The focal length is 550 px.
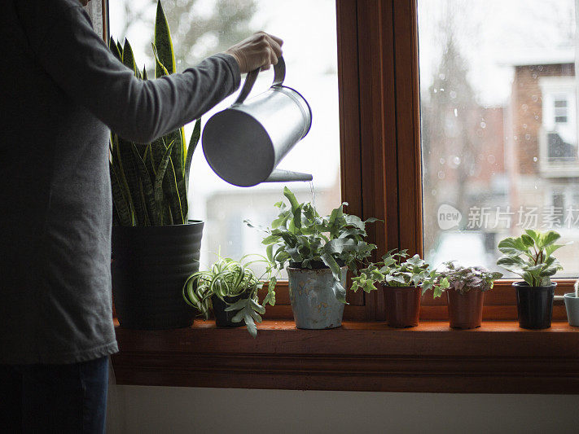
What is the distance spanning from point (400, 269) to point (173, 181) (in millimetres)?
596

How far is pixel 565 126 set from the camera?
4.52 ft

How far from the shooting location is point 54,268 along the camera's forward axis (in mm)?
806

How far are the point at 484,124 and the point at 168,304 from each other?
928mm

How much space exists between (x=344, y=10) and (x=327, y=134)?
1.07 ft

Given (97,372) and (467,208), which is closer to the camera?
(97,372)

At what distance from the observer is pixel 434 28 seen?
1.43 metres

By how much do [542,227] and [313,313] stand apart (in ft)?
2.06

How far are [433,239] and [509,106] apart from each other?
0.39 meters

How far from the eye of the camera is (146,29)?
1.60m

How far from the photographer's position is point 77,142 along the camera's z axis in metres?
0.83

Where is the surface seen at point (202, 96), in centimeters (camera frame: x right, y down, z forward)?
(-14, -19, 86)

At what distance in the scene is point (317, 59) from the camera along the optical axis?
1495 mm

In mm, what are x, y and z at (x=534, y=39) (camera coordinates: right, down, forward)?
(618, -448, 1383)

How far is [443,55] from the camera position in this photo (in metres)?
1.43

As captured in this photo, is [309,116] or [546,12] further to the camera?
[546,12]

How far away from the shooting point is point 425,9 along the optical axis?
4.69 feet

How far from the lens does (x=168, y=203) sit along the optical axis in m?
1.38

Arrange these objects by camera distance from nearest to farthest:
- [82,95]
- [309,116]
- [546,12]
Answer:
[82,95], [309,116], [546,12]

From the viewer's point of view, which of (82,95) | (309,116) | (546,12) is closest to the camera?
(82,95)

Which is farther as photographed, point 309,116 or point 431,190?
point 431,190

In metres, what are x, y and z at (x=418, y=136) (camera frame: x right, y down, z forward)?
(0.34, -0.21, 1.43)

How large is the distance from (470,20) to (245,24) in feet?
1.97
